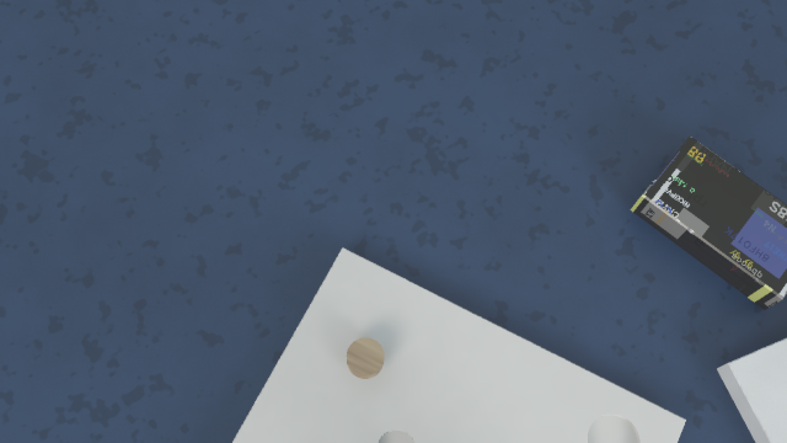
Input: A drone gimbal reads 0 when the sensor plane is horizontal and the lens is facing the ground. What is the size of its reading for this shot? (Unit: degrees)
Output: 21
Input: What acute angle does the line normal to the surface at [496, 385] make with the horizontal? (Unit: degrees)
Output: 90
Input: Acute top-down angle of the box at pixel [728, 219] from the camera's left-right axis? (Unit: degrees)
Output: 40
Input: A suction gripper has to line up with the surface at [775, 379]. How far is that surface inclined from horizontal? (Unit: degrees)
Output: 0
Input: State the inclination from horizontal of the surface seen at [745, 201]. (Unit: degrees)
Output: 0
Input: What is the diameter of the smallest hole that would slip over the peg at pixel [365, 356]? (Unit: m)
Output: 0.016
